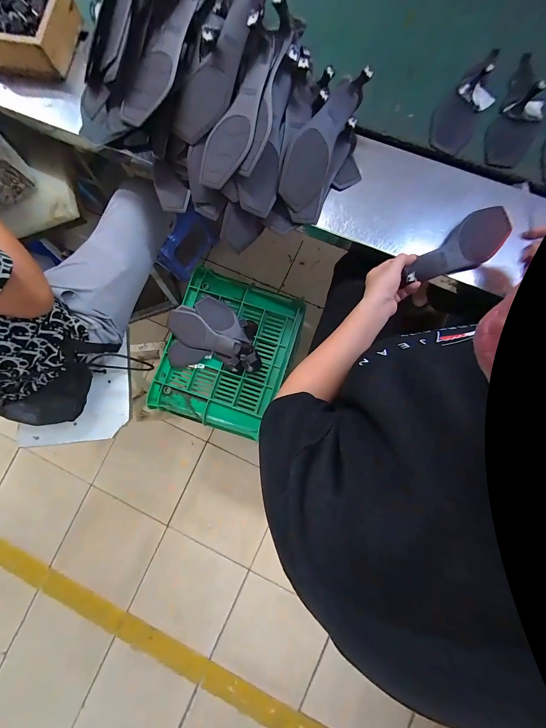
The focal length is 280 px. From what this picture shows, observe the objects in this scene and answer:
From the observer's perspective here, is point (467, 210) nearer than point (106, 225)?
Yes

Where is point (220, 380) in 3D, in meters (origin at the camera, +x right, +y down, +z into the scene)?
(-0.134, 0.041, 0.713)

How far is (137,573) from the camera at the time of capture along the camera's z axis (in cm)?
115.4

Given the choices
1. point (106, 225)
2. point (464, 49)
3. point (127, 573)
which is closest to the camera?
point (106, 225)

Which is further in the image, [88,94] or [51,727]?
[51,727]

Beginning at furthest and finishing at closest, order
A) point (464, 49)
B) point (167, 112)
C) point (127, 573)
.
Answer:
point (127, 573) → point (464, 49) → point (167, 112)

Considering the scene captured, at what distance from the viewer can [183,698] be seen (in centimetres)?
161.3

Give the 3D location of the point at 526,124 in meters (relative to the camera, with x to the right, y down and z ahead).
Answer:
(0.461, -0.435, 0.506)

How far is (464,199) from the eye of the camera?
0.490 metres

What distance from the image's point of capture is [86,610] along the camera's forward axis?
1157 millimetres

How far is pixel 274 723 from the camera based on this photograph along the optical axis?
1068 mm

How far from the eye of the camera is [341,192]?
51.0 centimetres

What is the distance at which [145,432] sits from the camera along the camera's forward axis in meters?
1.286

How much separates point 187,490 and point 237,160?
1.236 metres

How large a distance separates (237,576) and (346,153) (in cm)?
145.7

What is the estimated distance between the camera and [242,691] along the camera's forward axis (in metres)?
1.114

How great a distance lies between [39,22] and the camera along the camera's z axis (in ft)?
1.799

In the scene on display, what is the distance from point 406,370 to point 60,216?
33.59 inches

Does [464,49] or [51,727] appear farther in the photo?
[51,727]

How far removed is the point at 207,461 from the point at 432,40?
60.71 inches

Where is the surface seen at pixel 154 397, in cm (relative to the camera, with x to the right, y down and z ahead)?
(-30.3, 8.5, 71.6)

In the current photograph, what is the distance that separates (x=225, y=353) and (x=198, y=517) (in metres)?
0.902

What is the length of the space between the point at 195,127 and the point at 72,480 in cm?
143.1
